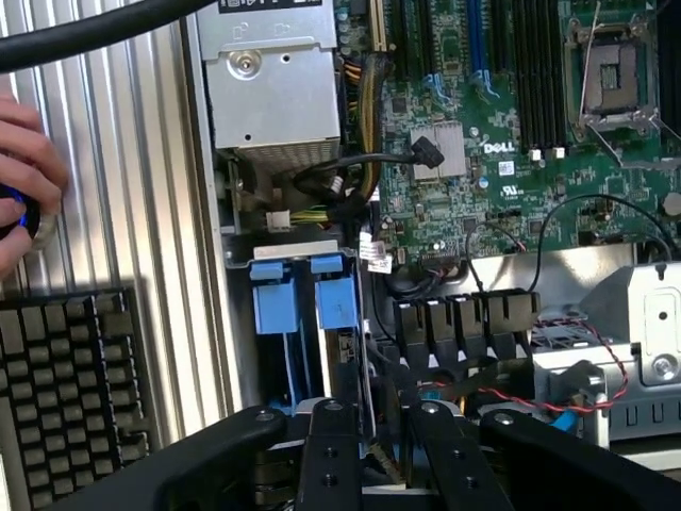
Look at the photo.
estimated depth of the spot at pixel <630, 345> ... 12 inches
farthest of the spot at pixel <161, 75> and the spot at pixel <607, 296> ... the spot at pixel <161, 75>
Euclidean the spot at pixel <630, 345>–the spot at pixel <161, 75> ... 17 inches
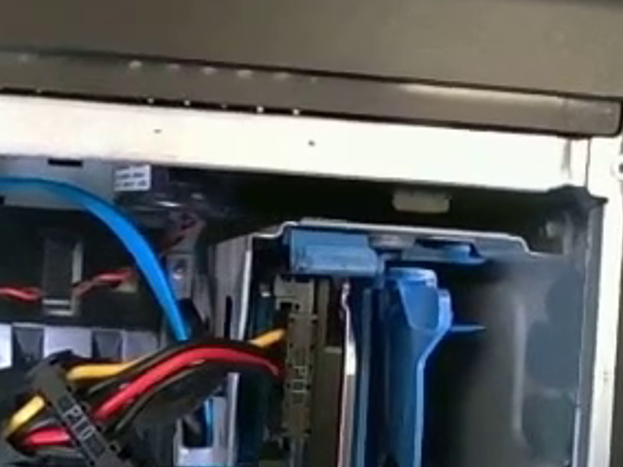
estimated depth of the spot at pixel <477, 336> ... 9 inches
farthest of the spot at pixel <53, 235> and the spot at pixel <290, 180> ... the spot at pixel <53, 235>
Euclidean the spot at pixel <477, 336>–the spot at pixel <53, 235> ... 4 inches
